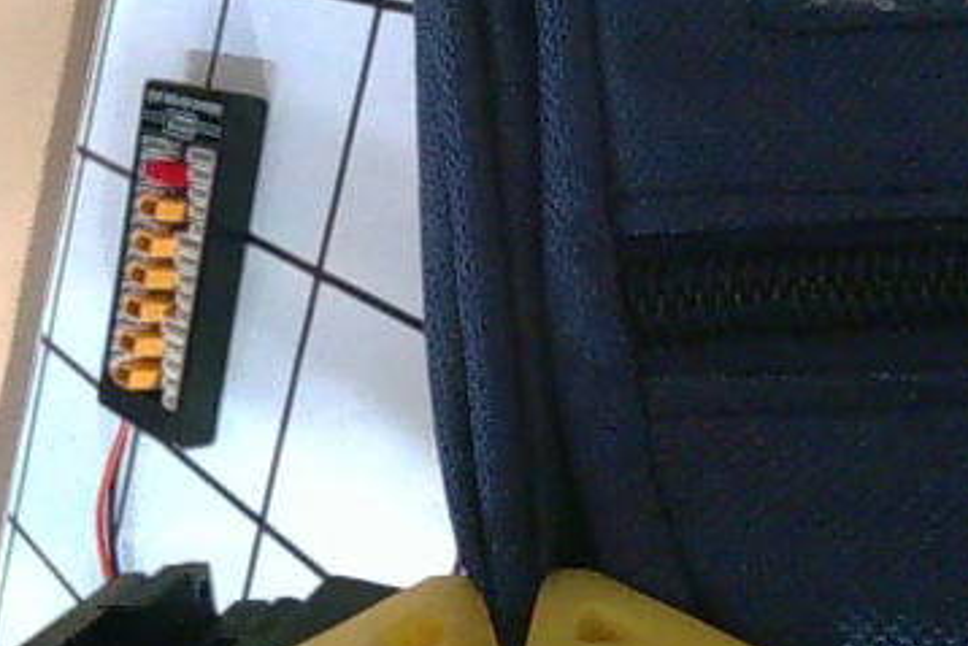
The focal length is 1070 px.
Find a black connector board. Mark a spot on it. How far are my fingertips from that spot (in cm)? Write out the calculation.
Where the fingertips would meet: at (509, 635), depth ≈ 9.3 cm
Black connector board: at (177, 260), depth ≈ 42.7 cm
Forward = object depth − fingertip depth = 42.7 − 9.3 = 33.4 cm
Right of the fingertips ≈ -12.6 cm
Down from the fingertips ≈ -2.7 cm
Total distance = √(forward² + right² + down²) = √(33.4² + (-12.6)² + (-2.7)²) = 35.8 cm
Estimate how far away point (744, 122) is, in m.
0.099
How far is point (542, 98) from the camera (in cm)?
9.4
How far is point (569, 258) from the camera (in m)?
0.092
